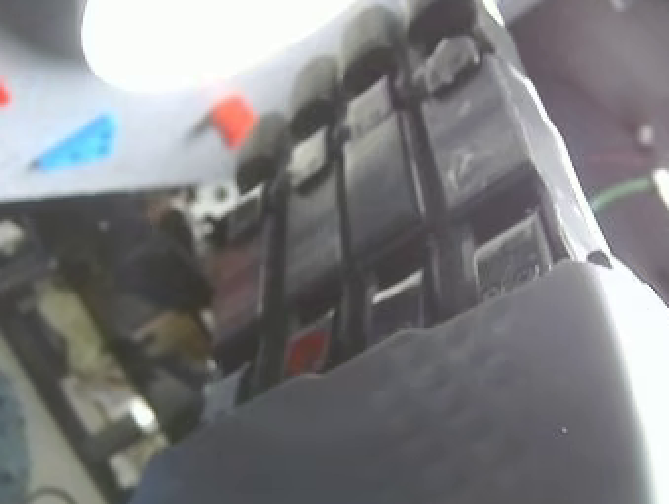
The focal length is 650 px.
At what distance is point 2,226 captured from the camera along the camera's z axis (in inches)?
52.64

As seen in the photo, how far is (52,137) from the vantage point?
355 millimetres

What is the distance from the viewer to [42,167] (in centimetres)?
37.5

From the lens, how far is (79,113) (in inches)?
13.70

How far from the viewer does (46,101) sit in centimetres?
31.3

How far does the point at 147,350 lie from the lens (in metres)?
2.111

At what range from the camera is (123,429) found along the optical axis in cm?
203.4

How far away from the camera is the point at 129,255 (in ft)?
4.389

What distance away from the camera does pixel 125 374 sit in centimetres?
207.1
